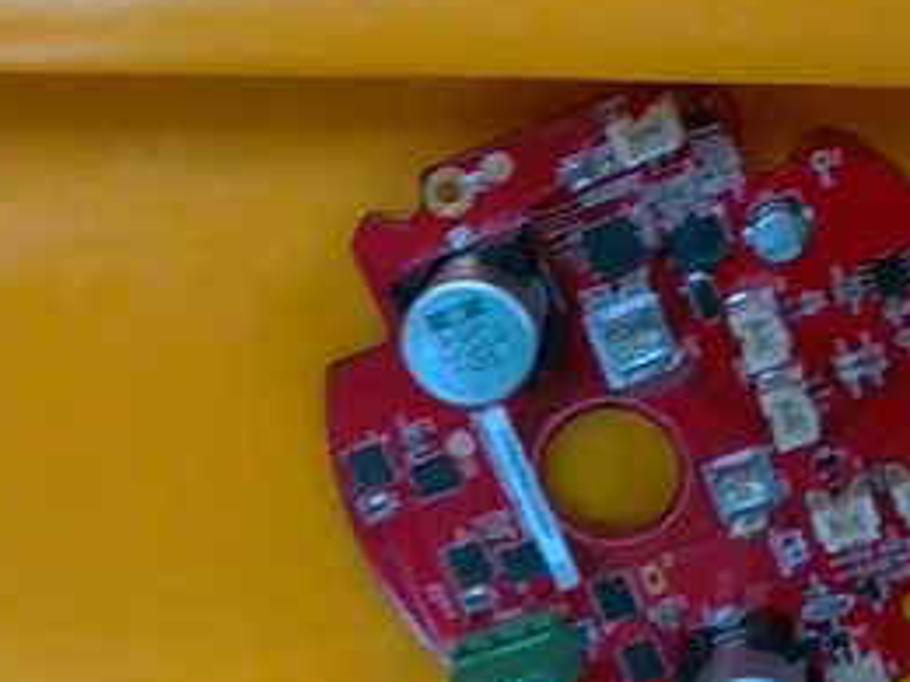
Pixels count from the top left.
- Could you tell me whether the capacitor at (467, 334) would fit into a gap 0.03 metres wide?
- yes
- Find the real distance, not the image one, between the circuit board at (834, 393) and the capacitor at (467, 334). Round it.
- 0.05 metres
- I want to know how far the capacitor at (467, 334) is from the camera. Round it.
- 0.16 metres
- What is the depth value of the circuit board at (834, 393)? Round it.
- 0.18 metres
